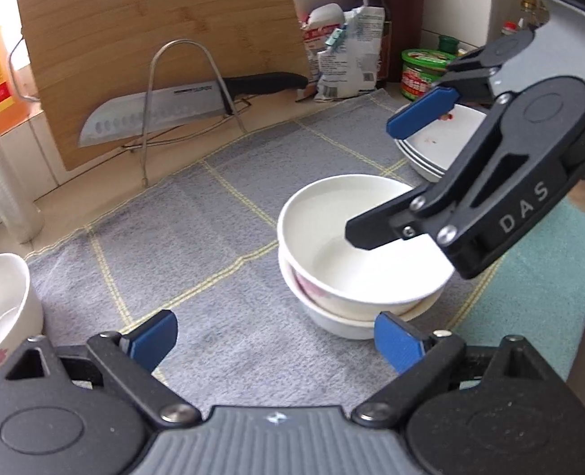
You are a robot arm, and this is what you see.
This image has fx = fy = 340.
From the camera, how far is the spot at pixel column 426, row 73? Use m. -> Approx. 0.460 m.
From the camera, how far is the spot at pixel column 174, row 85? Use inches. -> Approx. 13.1 in.
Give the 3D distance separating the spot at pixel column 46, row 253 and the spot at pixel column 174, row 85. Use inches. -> Approx. 9.2 in.
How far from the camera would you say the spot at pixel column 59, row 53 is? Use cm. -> Approx. 24.6 cm.
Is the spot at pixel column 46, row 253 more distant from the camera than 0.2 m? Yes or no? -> Yes.
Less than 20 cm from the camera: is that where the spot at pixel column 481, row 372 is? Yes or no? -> Yes.
